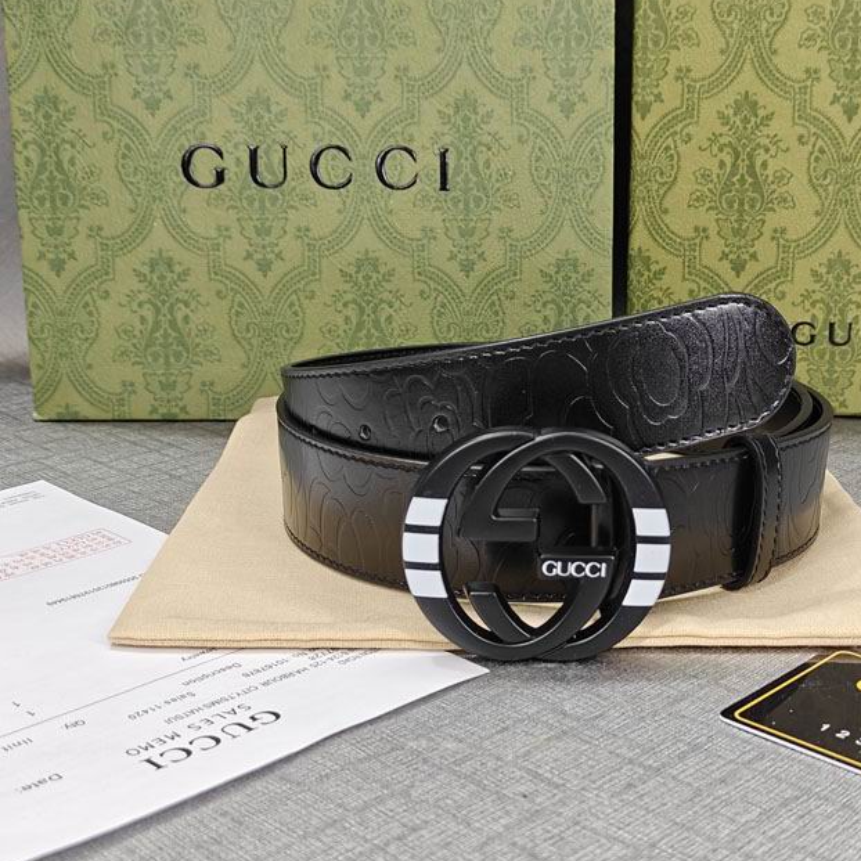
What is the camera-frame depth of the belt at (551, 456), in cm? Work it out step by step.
Edges: (286, 531), (829, 449)
True size across the view ≈ 16.5 cm
Size in pixels = √((829 - 286)² + (531 - 449)²) = 549 px
Focal length ≈ 1410 px
Distance = focal length · true size / size in pixels = 1410 · 16.5 / 549 = 42.4 cm
